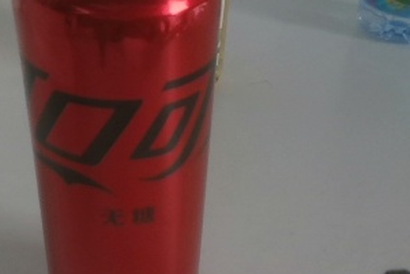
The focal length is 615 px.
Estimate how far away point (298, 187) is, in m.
0.327
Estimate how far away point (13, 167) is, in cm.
33.3
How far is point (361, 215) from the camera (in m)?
0.309
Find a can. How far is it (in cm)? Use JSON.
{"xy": [119, 139], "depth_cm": 15.9}
